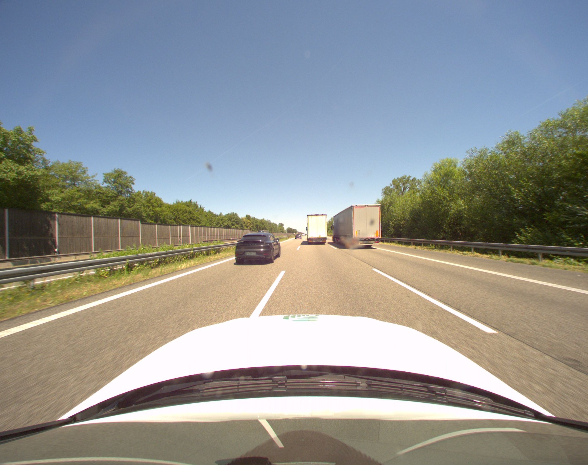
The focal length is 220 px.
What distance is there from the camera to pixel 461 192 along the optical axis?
17068 millimetres

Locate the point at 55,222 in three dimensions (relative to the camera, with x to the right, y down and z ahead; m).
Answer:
(-26.91, -0.91, 24.35)

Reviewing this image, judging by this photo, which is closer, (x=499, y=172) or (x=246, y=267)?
(x=246, y=267)

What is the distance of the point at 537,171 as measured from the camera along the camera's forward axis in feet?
42.8

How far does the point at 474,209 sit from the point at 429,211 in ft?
19.4

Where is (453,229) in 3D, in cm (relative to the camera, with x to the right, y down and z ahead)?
(1513, -15, 2141)

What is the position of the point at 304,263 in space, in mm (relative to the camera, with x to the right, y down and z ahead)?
(319, 1609, 11045)

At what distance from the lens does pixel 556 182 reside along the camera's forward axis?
39.0 ft

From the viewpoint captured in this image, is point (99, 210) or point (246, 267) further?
point (99, 210)

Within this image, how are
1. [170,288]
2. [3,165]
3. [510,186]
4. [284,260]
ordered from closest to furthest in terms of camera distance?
[170,288]
[284,260]
[510,186]
[3,165]

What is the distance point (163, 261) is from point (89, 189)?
105 feet

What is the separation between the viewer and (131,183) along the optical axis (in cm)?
3701

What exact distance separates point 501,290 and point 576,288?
186 centimetres

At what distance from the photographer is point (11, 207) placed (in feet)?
68.5

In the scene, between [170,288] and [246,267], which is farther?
[246,267]

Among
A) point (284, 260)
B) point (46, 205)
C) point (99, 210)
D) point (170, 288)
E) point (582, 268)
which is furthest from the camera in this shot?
point (99, 210)

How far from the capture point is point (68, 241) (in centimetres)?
2564

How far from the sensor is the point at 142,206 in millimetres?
39493

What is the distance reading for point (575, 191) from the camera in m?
11.2

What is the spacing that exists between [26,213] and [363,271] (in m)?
32.7

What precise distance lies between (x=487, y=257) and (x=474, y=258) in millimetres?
762

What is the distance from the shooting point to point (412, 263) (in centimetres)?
1014

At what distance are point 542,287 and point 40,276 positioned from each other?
43.7ft
